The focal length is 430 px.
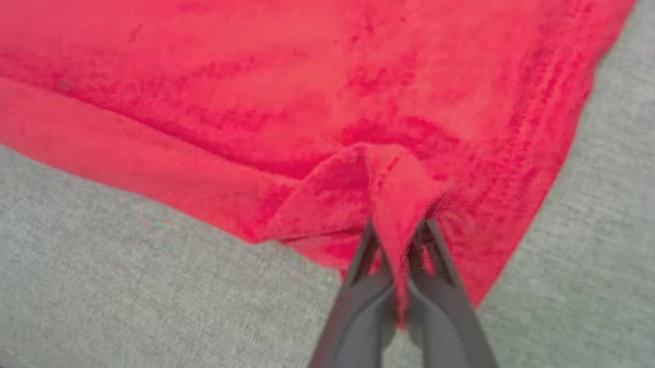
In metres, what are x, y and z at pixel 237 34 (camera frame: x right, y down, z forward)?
(-0.031, -0.053, 0.159)

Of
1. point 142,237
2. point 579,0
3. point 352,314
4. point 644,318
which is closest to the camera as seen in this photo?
point 352,314

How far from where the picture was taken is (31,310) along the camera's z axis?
167mm

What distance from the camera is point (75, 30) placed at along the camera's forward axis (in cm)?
17.6

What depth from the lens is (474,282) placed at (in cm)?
12.3

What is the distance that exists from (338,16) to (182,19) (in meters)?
0.06

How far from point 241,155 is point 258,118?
1.4 cm

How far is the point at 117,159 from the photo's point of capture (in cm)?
15.9

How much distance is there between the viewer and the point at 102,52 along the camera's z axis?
17.0 centimetres

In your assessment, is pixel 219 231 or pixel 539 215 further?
pixel 219 231

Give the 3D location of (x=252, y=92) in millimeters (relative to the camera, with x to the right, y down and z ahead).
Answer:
(-25, -31, 152)

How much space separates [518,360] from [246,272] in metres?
0.09

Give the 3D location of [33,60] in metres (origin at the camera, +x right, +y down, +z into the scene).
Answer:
(-0.109, -0.046, 0.178)

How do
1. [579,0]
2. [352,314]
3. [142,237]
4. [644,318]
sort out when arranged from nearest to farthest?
[352,314]
[644,318]
[579,0]
[142,237]

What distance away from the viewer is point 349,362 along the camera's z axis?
0.07 meters

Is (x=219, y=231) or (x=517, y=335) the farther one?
(x=219, y=231)

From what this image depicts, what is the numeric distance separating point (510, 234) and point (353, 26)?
8.7 cm

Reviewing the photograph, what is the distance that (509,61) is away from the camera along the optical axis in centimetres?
13.2

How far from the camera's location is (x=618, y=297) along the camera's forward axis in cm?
11.2

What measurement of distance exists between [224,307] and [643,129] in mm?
144

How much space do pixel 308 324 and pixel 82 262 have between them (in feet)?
0.28

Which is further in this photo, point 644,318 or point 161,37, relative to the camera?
point 161,37

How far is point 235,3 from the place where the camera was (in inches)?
6.38
